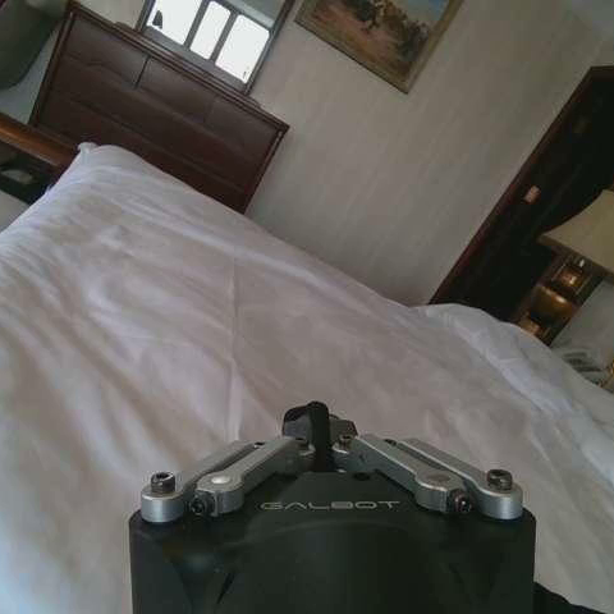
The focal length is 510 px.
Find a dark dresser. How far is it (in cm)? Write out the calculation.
Location: (113, 90)
Edges: (50, 63), (267, 165)
Span in pixels = sqrt((267 - 50)^2 + (165 - 63)^2) = 240 px
Physical span: about 112.6 cm
Distance from the camera = focal length * physical span / span in pixels = 510 * 112.6 / 240 = 239.3 cm
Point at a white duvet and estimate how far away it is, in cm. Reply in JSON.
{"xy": [133, 331], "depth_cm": 54.1}
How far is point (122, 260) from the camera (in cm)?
68.3
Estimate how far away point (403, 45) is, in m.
2.94
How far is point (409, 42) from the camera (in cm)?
293.4
